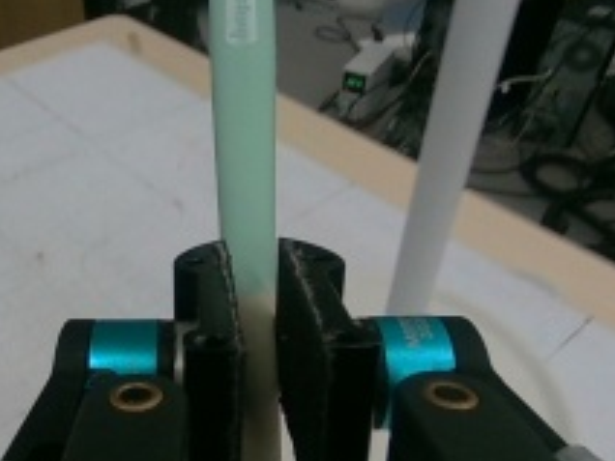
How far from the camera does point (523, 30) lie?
179.0 cm

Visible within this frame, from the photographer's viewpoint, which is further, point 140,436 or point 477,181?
point 477,181

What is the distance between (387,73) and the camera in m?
1.935

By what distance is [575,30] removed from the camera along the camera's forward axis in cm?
174.4

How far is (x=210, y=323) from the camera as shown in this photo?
77 millimetres

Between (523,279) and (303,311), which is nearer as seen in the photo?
(303,311)

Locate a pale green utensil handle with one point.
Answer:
(242, 100)

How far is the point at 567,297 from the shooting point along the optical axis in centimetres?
47.7

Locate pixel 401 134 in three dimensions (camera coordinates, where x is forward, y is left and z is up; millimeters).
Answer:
(1846, -249, 262)

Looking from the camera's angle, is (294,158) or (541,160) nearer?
(294,158)

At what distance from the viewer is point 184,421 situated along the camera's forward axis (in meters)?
0.061

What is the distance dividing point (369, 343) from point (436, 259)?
8.73 inches

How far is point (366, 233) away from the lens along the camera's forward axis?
0.488 m

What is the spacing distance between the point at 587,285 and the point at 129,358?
47.1cm

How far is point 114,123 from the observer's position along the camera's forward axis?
597 mm

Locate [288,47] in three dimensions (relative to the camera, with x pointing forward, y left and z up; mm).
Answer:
(2353, 79, 659)

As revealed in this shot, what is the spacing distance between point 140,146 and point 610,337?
393mm

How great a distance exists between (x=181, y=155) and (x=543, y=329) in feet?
1.041

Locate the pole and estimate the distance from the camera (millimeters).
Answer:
(462, 100), 245 millimeters
